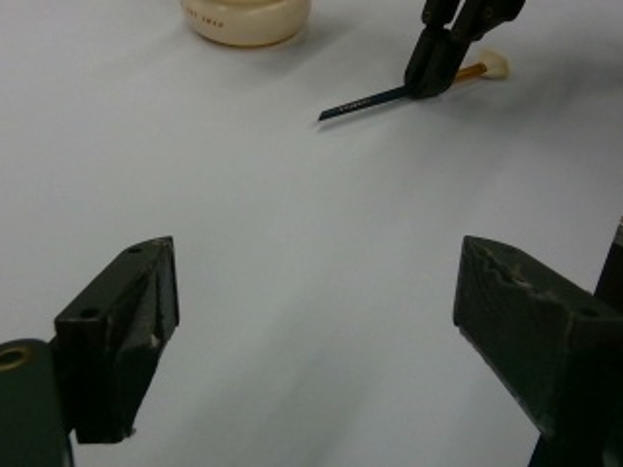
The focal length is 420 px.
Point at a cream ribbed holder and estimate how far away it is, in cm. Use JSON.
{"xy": [242, 24], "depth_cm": 30.0}
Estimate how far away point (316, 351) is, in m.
0.175
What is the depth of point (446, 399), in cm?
16.6
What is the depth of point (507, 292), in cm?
8.0
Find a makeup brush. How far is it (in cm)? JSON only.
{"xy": [489, 69], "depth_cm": 32.0}
